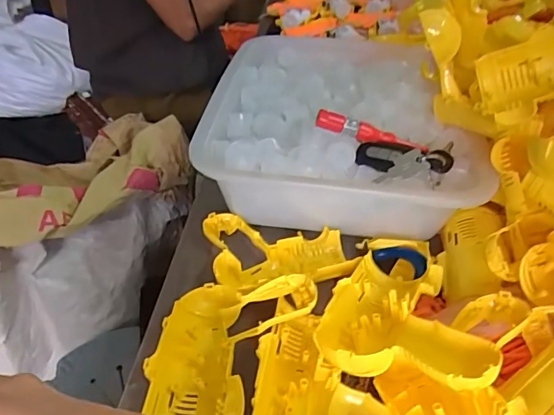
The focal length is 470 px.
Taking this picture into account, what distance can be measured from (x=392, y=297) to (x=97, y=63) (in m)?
0.92

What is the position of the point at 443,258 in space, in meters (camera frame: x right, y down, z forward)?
(0.163, 0.050, 0.455)

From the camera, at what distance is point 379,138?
0.46m

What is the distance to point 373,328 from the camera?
36.2 cm

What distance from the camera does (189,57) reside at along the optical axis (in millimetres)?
915

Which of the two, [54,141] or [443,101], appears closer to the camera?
[443,101]

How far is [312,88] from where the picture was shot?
55.3 cm

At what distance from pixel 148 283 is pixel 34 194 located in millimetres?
228

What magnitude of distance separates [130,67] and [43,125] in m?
0.70

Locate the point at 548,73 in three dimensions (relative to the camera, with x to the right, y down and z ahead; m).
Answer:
(0.237, -0.117, 0.406)

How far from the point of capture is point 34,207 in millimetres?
634

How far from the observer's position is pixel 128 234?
2.495 ft

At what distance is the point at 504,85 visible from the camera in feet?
1.40

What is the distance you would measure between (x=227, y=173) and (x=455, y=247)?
0.736 feet

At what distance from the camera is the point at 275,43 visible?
2.300 feet

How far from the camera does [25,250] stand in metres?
0.74

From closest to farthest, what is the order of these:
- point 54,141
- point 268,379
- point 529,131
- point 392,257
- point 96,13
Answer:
1. point 268,379
2. point 529,131
3. point 392,257
4. point 96,13
5. point 54,141

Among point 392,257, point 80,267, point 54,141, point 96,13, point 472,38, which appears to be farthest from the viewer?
point 54,141

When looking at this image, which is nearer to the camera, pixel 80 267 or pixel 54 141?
pixel 80 267

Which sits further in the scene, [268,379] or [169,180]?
[169,180]

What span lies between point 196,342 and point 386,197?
0.21 metres

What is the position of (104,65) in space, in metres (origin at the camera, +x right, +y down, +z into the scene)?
(-0.380, -0.312, 1.026)

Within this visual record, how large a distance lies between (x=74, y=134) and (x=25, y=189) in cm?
96.1
